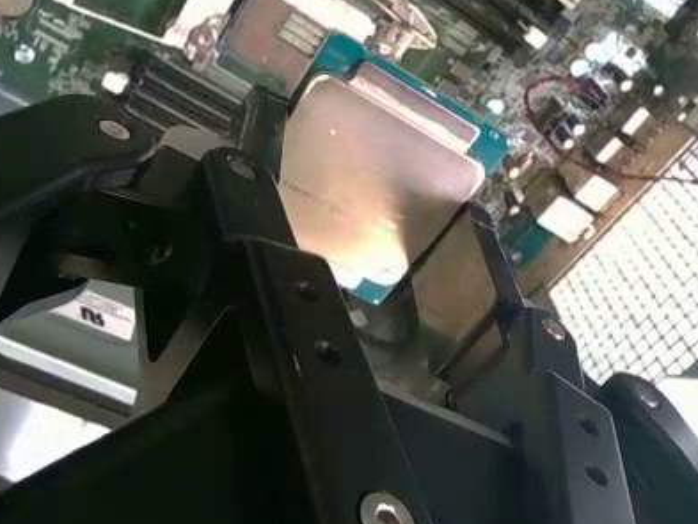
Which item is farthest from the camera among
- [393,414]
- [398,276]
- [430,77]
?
[430,77]

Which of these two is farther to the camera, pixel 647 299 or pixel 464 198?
pixel 647 299

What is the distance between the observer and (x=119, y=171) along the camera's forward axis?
0.322ft

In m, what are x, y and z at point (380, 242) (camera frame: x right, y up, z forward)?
(0.007, 0.004, 0.153)

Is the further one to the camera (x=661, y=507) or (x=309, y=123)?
(x=309, y=123)

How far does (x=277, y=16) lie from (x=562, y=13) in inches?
4.94

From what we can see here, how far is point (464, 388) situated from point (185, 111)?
235 millimetres

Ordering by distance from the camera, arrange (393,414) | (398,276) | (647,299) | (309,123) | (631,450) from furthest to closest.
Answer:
1. (647,299)
2. (398,276)
3. (309,123)
4. (631,450)
5. (393,414)

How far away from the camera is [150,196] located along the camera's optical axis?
0.338 ft

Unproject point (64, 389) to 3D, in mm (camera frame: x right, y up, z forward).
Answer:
(-87, -39, 216)

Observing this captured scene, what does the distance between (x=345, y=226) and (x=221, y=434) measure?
80mm

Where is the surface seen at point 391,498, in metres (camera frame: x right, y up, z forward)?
(0.004, -0.022, 0.067)

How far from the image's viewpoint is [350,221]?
14.8 centimetres

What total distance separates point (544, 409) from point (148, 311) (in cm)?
5.7

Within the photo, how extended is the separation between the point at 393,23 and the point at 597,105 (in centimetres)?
10.3

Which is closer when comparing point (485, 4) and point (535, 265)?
point (485, 4)

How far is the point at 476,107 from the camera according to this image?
32.7cm

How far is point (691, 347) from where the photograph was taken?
0.26 meters

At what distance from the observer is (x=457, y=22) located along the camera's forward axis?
0.30 meters

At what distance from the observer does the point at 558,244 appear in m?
0.35

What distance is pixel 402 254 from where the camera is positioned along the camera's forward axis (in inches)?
6.10

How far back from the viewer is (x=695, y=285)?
27.2 centimetres

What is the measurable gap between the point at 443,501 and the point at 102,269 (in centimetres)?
5.7
